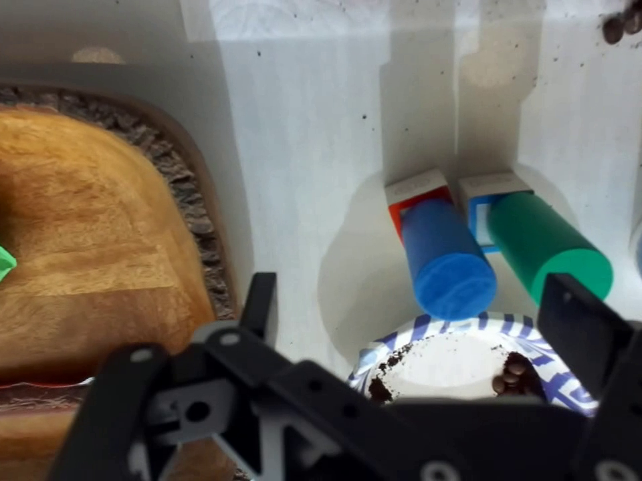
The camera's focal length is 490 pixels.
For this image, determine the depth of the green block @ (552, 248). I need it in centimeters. 17.7 centimeters
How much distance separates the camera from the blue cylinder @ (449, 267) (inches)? 6.9 inches
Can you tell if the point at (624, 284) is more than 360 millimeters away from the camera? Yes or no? no
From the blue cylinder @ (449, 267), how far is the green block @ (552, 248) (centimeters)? 3.8 centimeters
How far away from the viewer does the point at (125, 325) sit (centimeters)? 28.3 centimeters
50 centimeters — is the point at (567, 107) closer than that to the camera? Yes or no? yes
